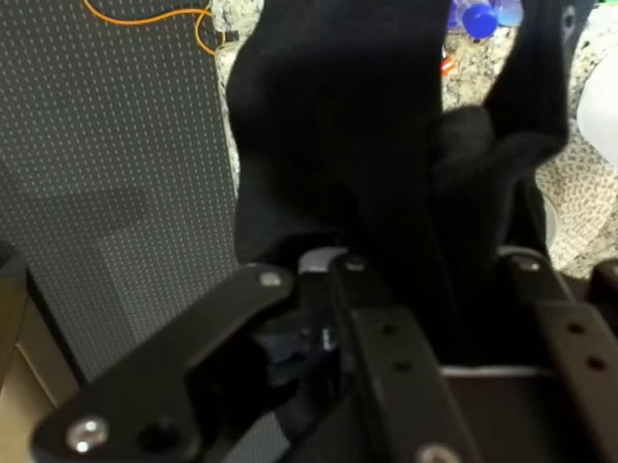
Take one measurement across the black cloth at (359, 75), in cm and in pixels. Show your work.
Real size ≈ 8.0 cm
Edges: (245, 43), (567, 135)
Size in the image = √((567 − 245)² + (135 − 43)²) = 335 px
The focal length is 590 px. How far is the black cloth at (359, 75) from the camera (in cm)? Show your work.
Distance from the camera = focal length × real size / size in the image = 590 × 8.0 / 335 = 14.1 cm
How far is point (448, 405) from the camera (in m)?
0.078
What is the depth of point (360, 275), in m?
0.124
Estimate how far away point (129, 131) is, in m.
1.792
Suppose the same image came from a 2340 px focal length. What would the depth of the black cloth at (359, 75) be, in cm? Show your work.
Distance from the camera = focal length × real size / size in the image = 2340 × 8.0 / 335 = 55.9 cm
